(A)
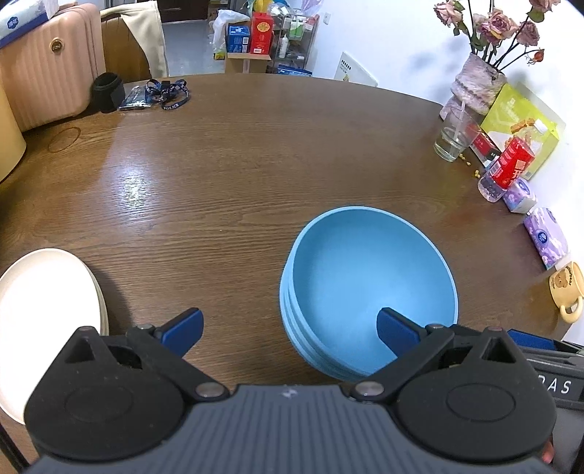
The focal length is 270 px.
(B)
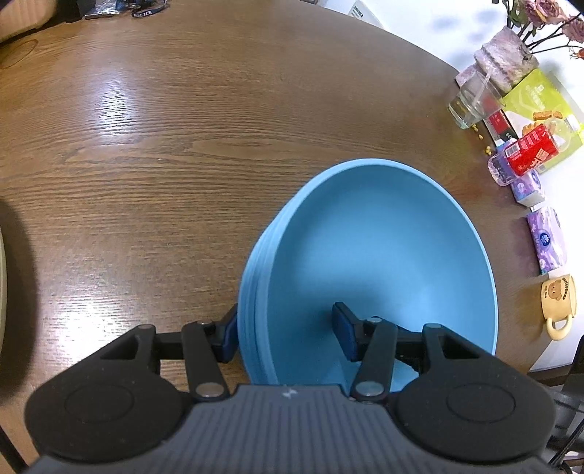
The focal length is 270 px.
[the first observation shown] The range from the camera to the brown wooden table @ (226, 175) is 14.5in.
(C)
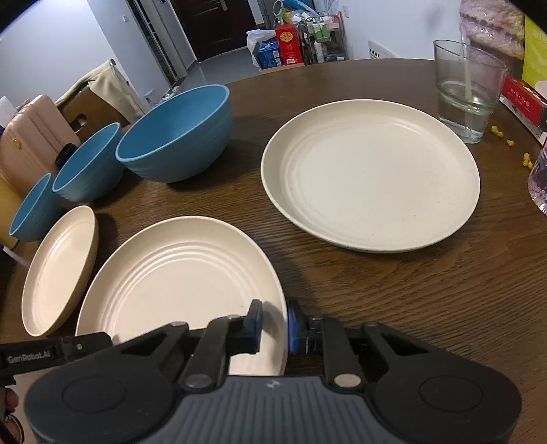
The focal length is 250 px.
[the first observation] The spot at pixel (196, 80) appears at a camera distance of 20.1in.
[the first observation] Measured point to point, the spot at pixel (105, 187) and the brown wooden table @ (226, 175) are 7.2in apart.
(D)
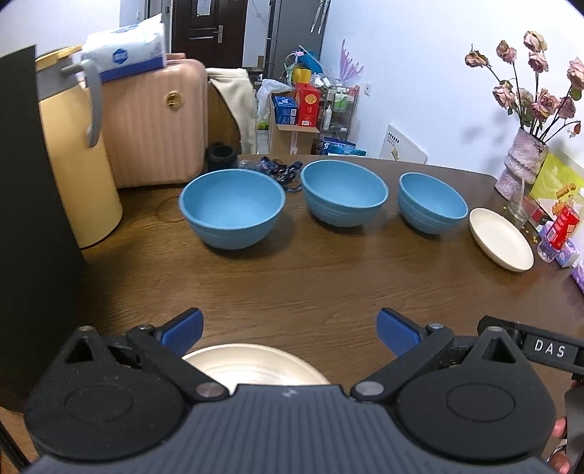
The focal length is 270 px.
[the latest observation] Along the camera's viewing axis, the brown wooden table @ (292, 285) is 14.5in out.
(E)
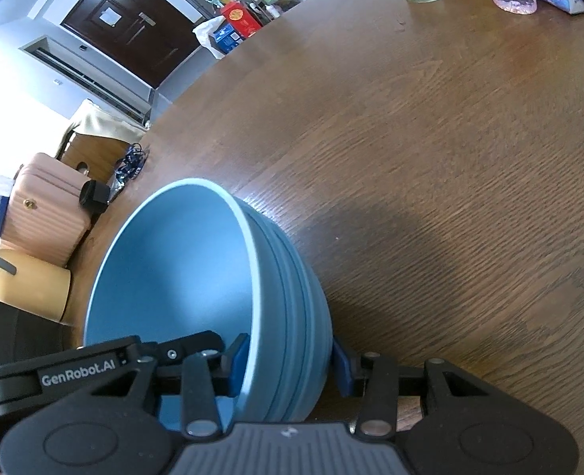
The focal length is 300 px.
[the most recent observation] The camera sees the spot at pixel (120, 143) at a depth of 28.0in.
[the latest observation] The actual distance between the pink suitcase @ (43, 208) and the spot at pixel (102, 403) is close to 26.5in.
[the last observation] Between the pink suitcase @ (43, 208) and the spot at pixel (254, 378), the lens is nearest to the spot at pixel (254, 378).
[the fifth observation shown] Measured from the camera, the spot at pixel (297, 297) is 4.1in away.
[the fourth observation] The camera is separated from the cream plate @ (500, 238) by 20.1in.
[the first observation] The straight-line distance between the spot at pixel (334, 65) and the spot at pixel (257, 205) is 61.0in.
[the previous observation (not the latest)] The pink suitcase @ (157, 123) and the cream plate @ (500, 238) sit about 30.0in from each other.
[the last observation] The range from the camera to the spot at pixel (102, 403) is 2.0in.
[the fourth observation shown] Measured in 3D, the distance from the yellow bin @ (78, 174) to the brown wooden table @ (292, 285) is 13.8in.
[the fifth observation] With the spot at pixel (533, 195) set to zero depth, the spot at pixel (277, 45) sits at 10.9in.
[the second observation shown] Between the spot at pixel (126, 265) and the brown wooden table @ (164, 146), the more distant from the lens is the brown wooden table @ (164, 146).
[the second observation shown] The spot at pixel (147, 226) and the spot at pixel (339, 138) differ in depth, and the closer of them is the spot at pixel (147, 226).
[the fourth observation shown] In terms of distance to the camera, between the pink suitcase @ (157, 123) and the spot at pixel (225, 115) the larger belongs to the spot at pixel (225, 115).
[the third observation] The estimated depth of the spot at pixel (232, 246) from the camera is 7.0in.
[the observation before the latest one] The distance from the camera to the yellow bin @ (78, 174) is 11.5in.
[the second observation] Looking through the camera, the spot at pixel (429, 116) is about 15.2in away.
